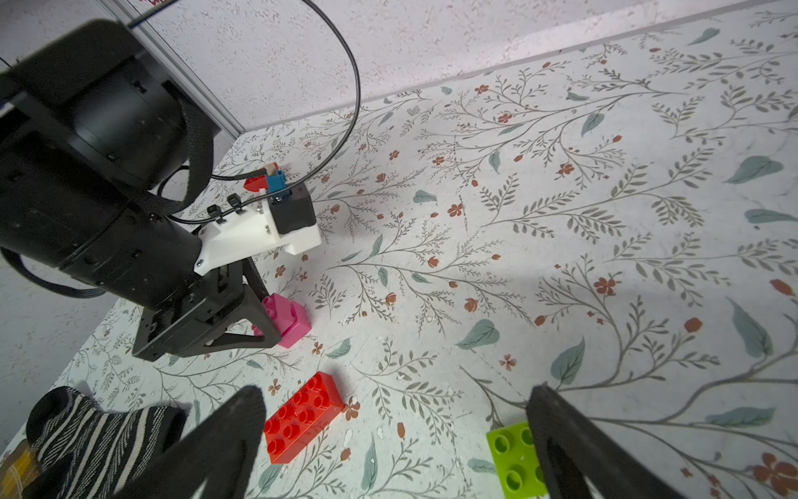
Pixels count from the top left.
[request] For the hand to aim right at the lime-green square brick, up or down according to its camera? Answer in a sentence.
[reply] From the wrist cam's viewpoint, getting the tool on the lime-green square brick means going down.
[request] Please report the left/right offset of the lime-green square brick from the gripper. Answer in a sentence.
[reply] The left/right displacement of the lime-green square brick relative to the tool tip is 6.8 cm right.
[request] How far to go forward till I'm level with the lime-green square brick? Answer in a sentence.
[reply] The approach-axis offset between the TCP and the lime-green square brick is 3.6 cm.
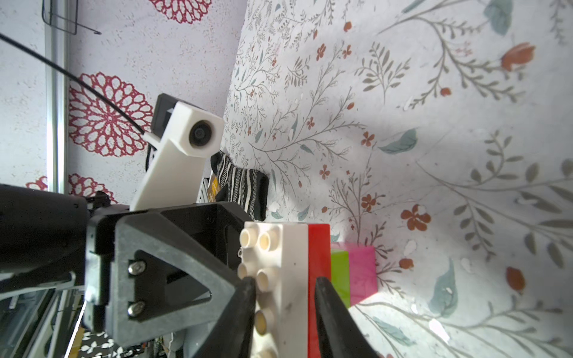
[request] Please report the left/right offset of the black striped sock from the gripper. Answer in a sentence.
[reply] The left/right displacement of the black striped sock relative to the tool tip is 7.8 cm left.
[request] How far to go forward till I'm level with the black striped sock? Answer in a sentence.
[reply] The approach-axis offset between the TCP and the black striped sock is 26.2 cm.
